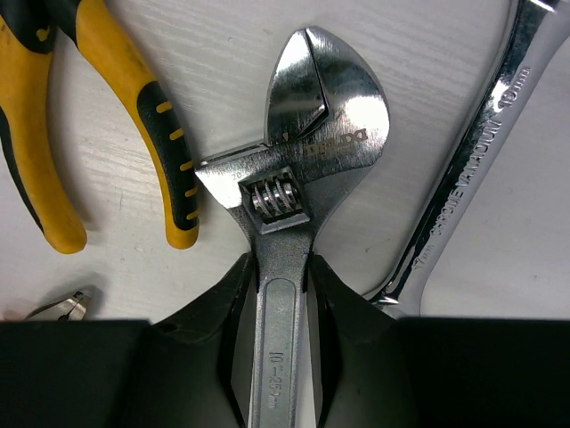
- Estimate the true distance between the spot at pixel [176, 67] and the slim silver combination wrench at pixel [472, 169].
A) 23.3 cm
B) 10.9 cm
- B
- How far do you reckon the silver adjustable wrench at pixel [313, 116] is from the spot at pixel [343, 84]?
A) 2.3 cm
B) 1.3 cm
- B
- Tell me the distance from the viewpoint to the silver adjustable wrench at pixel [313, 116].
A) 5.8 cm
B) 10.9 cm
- B
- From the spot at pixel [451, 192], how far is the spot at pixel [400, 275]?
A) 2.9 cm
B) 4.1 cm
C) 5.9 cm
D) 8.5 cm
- B
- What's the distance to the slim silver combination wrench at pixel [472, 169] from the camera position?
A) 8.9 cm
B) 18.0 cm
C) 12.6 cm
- C
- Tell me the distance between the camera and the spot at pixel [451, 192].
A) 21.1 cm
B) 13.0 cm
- B
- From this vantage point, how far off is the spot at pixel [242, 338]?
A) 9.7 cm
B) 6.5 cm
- A
